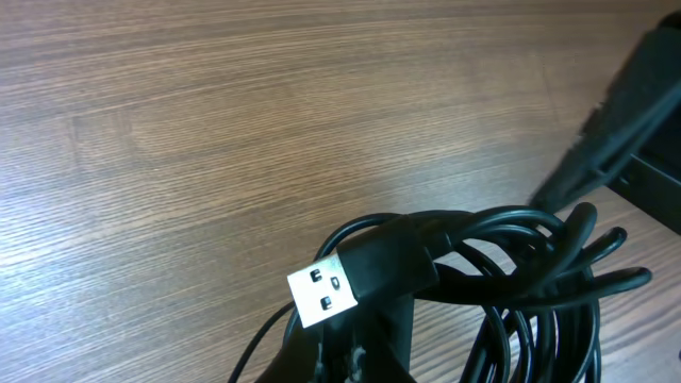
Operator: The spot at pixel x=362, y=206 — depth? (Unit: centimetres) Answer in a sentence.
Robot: Seen from the camera, the spot at pixel x=362, y=206 lies at a depth of 31.4 centimetres.
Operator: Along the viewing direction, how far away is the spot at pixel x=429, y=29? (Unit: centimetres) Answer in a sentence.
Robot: From the viewpoint of this photo, the spot at pixel x=429, y=29 is 36.7 centimetres away.
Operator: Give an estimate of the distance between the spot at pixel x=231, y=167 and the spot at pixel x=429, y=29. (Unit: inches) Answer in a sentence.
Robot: The segment joining the spot at pixel x=231, y=167 and the spot at pixel x=429, y=29 has a length of 10.0 inches.
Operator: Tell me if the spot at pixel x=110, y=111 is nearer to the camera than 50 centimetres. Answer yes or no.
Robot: yes
